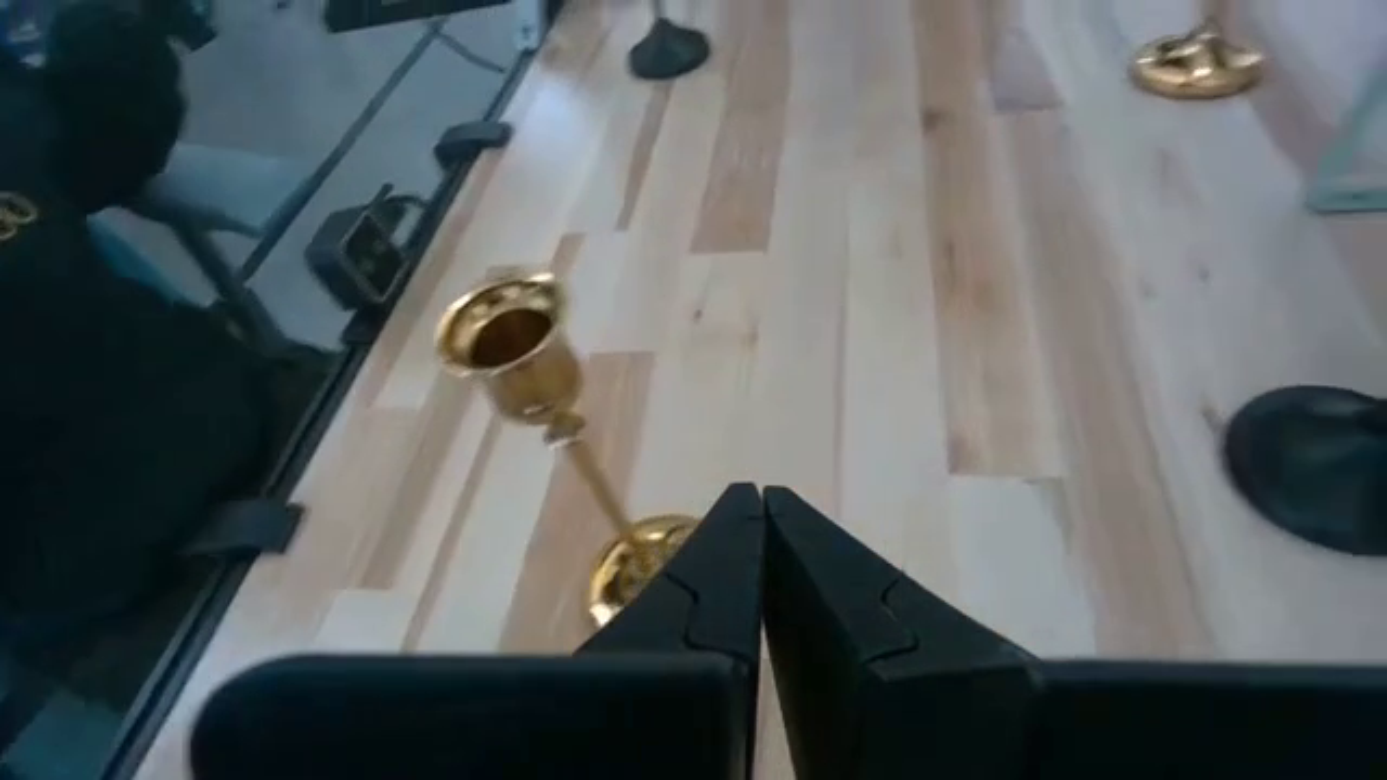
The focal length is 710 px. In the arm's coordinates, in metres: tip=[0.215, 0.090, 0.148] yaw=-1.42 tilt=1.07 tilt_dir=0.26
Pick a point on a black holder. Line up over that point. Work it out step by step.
Black holder: at (1307, 434)
Going straight down, the gripper lands at: (823, 760)
Error right in the picture ≈ 0.180 m
Error up in the picture ≈ 0.092 m
Picture right, in the arm's axes = (cos(yaw), sin(yaw)) = (cos(-1.42), sin(-1.42)) = (0.150, -0.989)
Picture up, in the arm's axes = (-sin(yaw), cos(yaw)) = (0.989, 0.150)
Move = error right · picture right + error up · picture up = 0.180 · (0.150, -0.989) + 0.092 · (0.989, 0.150) = (0.118, -0.164) m
Target = tip + move = (0.215, 0.090) + (0.118, -0.164) = (0.333, -0.074) m
Length of the move = √(0.118² + (-0.164)²) = 0.202 m
Lined up before the move (within 0.02 m)? 0.202 ≥ 0.02, so no
